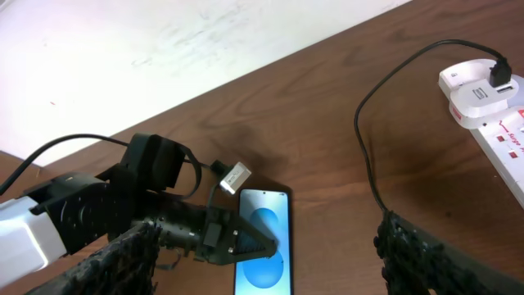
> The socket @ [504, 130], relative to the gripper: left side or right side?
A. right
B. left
A
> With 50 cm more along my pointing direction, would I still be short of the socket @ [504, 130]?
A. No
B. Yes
A
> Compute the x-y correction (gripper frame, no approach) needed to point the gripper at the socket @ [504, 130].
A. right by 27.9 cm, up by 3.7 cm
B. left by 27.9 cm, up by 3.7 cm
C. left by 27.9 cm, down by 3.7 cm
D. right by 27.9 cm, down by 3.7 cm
D
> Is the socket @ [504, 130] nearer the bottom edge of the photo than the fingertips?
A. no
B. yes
A
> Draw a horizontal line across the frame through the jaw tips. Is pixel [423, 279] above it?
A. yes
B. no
B
